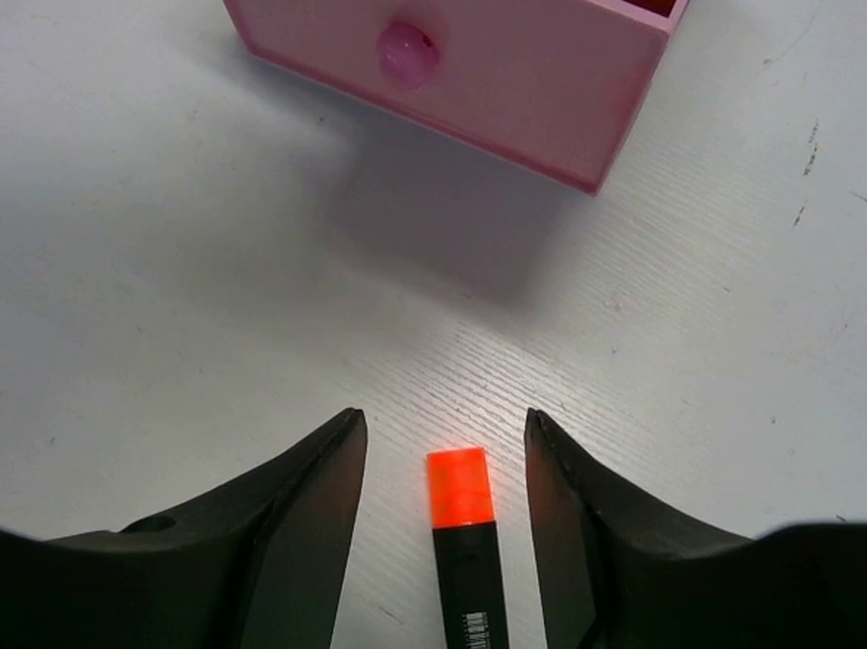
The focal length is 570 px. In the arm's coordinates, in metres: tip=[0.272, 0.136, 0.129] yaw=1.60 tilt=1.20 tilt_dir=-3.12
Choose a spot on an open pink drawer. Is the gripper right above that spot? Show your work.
Open pink drawer: pixel (453, 73)
Where the gripper would land: (447, 471)
Gap right in the image ~ 0.001 m
Gap up in the image ~ 0.115 m
Image right, in the arm's axes = (cos(yaw), sin(yaw)) = (cos(1.60), sin(1.60)) = (-0.029, 1.000)
Image up, in the arm's axes = (-sin(yaw), cos(yaw)) = (-1.000, -0.029)
Move = gap right * image right + gap up * image up = 0.001 * (-0.029, 1.000) + 0.115 * (-1.000, -0.029) = (-0.115, -0.002) m
Goal = tip + move = (0.272, 0.136) + (-0.115, -0.002) = (0.157, 0.134) m
Distance to move = sqrt((-0.115)**2 + (-0.002)**2) = 0.115 m
Lined up (within 0.02 m)? 0.115 >= 0.02, so no
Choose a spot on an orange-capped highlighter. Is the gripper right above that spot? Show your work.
Orange-capped highlighter: pixel (471, 585)
Where the gripper would land: (447, 471)
Gap right in the image ~ 0.011 m
Gap up in the image ~ -0.046 m
Image right, in the arm's axes = (cos(yaw), sin(yaw)) = (cos(1.60), sin(1.60)) = (-0.029, 1.000)
Image up, in the arm's axes = (-sin(yaw), cos(yaw)) = (-1.000, -0.029)
Move = gap right * image right + gap up * image up = 0.011 * (-0.029, 1.000) + (-0.046) * (-1.000, -0.029) = (0.046, 0.012) m
Goal = tip + move = (0.272, 0.136) + (0.046, 0.012) = (0.318, 0.148) m
Distance to move = sqrt(0.046**2 + 0.012**2) = 0.048 m
Lined up (within 0.02 m)? 0.048 >= 0.02, so no
